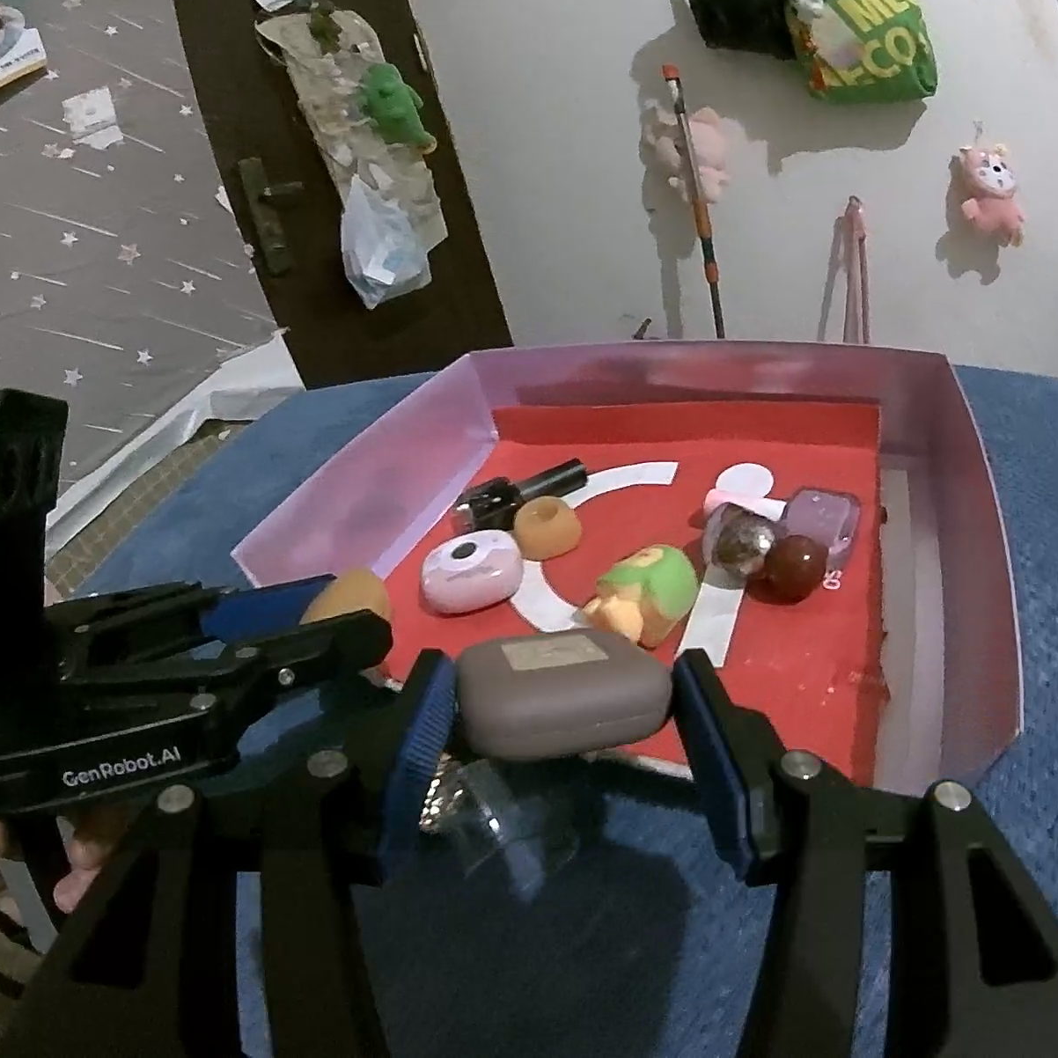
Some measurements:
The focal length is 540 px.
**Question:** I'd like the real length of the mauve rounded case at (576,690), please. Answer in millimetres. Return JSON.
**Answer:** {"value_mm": 45}

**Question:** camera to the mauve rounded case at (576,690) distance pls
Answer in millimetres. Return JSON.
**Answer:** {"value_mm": 107}

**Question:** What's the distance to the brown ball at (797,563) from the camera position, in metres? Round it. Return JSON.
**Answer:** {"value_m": 0.21}

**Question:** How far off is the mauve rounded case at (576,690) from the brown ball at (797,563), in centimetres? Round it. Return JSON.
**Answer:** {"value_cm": 14}

